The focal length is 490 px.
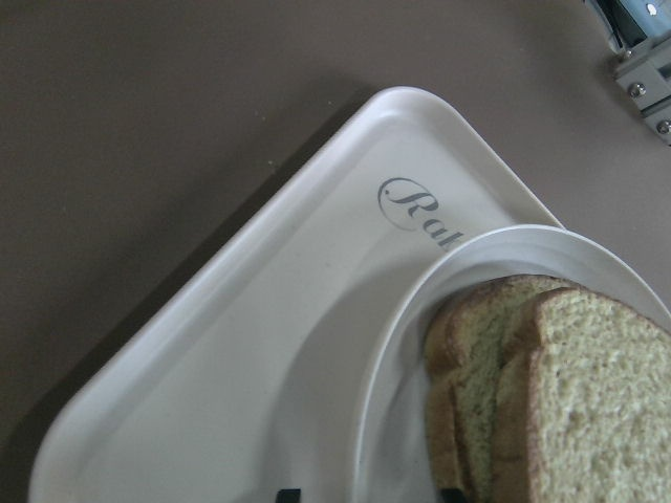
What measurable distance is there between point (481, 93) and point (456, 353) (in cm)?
15.4

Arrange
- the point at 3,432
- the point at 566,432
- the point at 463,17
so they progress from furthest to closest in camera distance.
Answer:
the point at 463,17, the point at 566,432, the point at 3,432

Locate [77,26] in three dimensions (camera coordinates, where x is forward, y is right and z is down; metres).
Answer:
(0.171, -0.091, -0.081)

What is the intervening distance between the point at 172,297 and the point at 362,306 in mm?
71

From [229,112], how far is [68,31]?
0.060m

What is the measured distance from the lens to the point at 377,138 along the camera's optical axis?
8.46 inches

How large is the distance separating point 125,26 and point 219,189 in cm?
7.0

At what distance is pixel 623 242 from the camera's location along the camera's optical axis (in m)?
0.283

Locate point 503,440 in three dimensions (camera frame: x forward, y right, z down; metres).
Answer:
(0.161, 0.055, 0.061)

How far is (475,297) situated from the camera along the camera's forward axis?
0.188m

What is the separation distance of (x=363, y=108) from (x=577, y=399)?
0.138m

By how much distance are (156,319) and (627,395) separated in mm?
166

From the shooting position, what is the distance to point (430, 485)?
0.573 feet

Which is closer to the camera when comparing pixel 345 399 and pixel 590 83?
pixel 345 399

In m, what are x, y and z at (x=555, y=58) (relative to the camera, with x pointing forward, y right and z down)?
(0.303, 0.136, -0.122)

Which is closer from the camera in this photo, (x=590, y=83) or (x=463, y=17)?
(x=463, y=17)

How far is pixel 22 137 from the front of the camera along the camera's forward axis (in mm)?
154

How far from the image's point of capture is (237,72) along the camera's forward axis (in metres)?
0.196

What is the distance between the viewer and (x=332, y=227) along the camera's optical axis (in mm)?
195

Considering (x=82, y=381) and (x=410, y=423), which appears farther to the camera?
(x=410, y=423)

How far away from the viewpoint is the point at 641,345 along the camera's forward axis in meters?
0.189

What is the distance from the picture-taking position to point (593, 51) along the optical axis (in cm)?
32.7

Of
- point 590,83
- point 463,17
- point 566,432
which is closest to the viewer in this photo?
point 566,432
